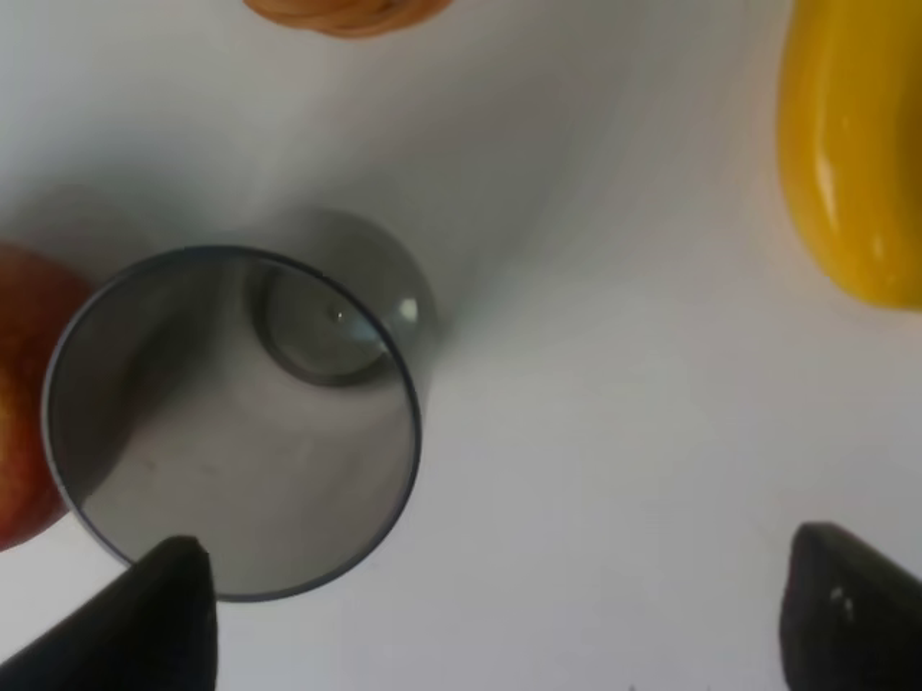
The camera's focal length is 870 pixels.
Where's the apple at (22, 405) relative to the claw, left or right?
[A] right
[B] left
[B]
10 cm forward along the gripper axis — would that still leave it short of the apple at (22, 405)?
[A] Yes
[B] No
[B]
